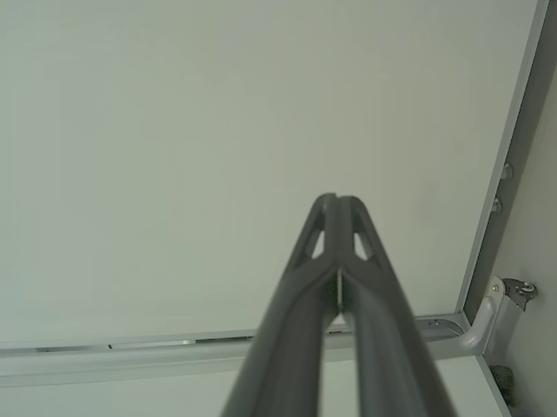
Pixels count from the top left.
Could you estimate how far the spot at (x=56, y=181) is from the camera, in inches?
About 30.8 in from the camera.
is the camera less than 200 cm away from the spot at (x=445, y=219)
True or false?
True.
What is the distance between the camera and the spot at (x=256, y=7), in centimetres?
60.5 cm.
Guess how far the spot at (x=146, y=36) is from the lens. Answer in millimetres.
634 mm, roughly.
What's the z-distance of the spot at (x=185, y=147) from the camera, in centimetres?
It's roughly 74.1 cm from the lens.
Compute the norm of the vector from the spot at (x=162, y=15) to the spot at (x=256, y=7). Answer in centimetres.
Straight line: 14.4 cm.
